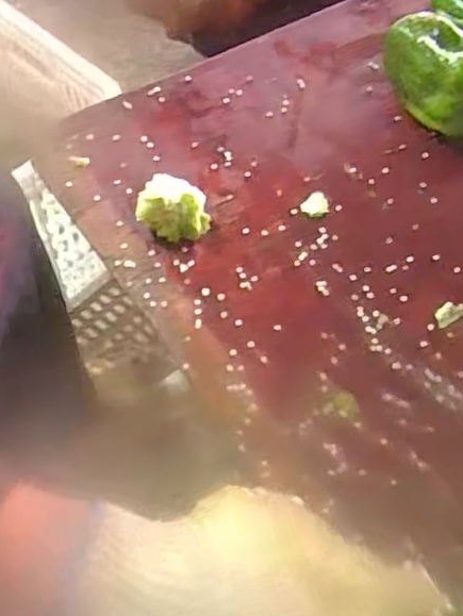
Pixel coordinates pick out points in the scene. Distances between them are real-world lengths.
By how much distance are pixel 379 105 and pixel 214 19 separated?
625 mm

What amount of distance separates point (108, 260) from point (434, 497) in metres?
0.278

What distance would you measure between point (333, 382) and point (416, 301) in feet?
0.303

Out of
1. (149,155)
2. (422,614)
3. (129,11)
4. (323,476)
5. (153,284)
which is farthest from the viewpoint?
(129,11)

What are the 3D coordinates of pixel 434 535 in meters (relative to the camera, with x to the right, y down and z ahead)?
(0.124, 0.138, 0.437)

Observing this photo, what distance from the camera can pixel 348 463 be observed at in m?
0.460

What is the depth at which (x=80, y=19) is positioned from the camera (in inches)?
48.62

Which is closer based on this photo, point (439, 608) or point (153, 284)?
point (439, 608)

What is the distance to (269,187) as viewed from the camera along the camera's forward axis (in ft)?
1.872

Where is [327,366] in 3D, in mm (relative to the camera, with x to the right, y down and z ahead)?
(67, 40, 492)

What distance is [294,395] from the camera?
0.482 metres

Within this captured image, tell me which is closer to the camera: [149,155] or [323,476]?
[323,476]

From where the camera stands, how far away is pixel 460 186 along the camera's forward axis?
580 millimetres

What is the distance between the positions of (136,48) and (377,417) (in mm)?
900

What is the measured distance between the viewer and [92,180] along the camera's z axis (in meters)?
0.563

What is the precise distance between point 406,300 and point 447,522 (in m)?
0.159

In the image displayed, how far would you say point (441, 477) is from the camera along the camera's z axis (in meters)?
0.459

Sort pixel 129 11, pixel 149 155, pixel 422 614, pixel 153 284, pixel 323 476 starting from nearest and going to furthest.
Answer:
pixel 422 614 → pixel 323 476 → pixel 153 284 → pixel 149 155 → pixel 129 11

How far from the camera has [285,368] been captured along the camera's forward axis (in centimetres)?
49.1

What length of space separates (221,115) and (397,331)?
24.5 centimetres

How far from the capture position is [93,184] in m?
0.560

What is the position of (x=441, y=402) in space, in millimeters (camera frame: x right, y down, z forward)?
(144, 64, 486)
